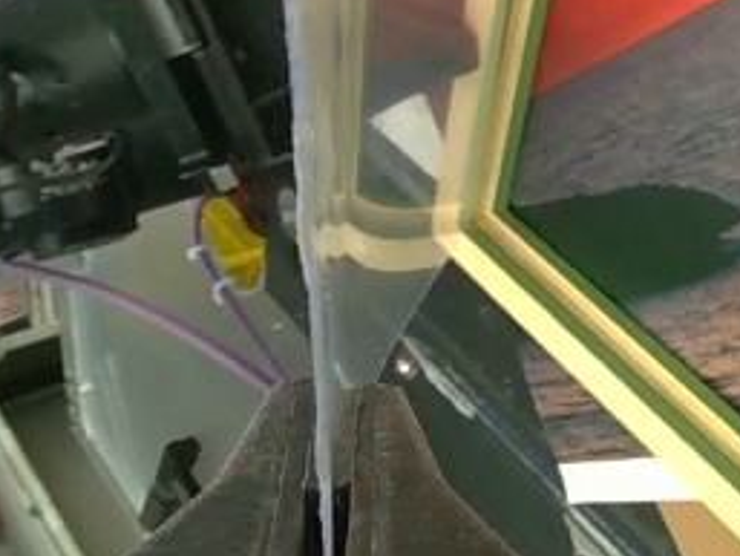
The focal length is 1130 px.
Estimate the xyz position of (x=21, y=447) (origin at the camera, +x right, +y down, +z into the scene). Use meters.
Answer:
(-0.853, 0.415, 2.794)

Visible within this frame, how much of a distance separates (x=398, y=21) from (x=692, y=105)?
117 millimetres

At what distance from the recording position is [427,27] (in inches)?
15.91

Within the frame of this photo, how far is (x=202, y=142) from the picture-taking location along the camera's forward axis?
0.365 metres

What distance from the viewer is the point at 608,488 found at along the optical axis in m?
0.432

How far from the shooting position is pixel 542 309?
0.413 m

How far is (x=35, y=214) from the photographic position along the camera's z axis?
545 millimetres

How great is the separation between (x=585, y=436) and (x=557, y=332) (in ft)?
0.166

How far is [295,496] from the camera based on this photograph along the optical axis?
0.325ft

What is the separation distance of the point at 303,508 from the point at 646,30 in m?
0.282

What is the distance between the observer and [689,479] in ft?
1.207

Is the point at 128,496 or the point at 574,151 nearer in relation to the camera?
the point at 574,151

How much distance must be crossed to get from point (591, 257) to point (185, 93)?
0.153 m

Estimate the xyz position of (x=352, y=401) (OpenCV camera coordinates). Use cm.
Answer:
(-0.2, 1.4, 13.0)

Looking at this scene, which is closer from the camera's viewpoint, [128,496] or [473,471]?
[473,471]

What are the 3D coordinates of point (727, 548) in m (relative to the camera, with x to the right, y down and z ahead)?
(0.123, 0.093, 0.389)

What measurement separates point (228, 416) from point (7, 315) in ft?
6.660

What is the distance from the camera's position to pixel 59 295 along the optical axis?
106.7 centimetres

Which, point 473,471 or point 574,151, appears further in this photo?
point 473,471

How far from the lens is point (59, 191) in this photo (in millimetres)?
547

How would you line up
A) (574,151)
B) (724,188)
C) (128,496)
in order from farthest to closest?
(128,496) > (574,151) > (724,188)

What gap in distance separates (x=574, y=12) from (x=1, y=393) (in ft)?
9.152

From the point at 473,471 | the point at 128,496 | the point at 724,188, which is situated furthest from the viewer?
the point at 128,496
